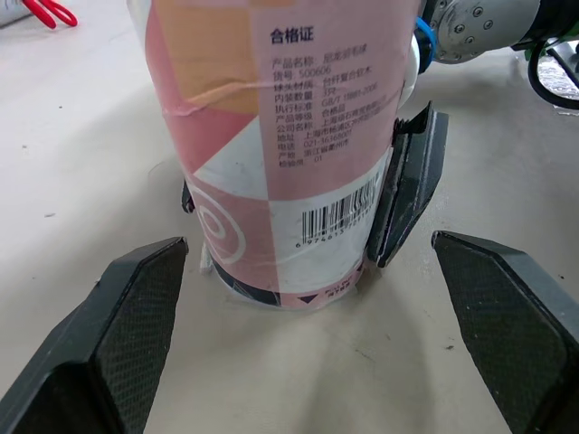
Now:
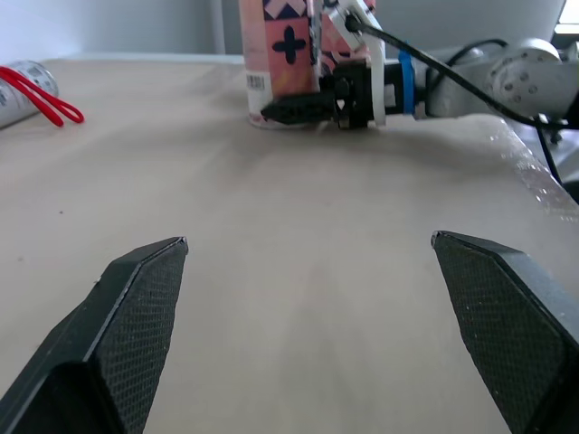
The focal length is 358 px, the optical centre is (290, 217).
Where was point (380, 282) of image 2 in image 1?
hidden
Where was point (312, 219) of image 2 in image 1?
hidden
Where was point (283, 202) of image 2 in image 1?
hidden
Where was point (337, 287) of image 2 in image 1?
hidden
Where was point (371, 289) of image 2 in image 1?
hidden
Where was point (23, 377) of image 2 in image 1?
on the gripper
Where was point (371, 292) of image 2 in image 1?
hidden
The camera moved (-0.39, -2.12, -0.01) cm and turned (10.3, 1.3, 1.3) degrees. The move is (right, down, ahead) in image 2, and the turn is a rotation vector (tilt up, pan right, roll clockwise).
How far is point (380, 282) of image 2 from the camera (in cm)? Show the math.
Same point in image 1: hidden, so can't triangulate
Depth by eye ≈ 18.1 cm
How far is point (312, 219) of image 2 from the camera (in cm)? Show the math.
Same point in image 1: hidden, so can't triangulate
Depth by eye ≈ 23.1 cm
